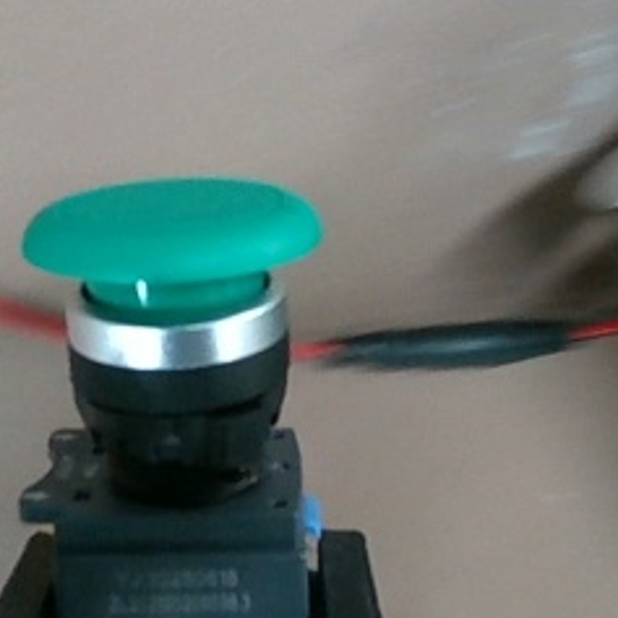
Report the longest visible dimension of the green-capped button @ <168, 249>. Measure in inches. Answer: 1.4 inches
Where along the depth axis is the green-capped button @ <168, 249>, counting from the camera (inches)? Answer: 4.9 inches
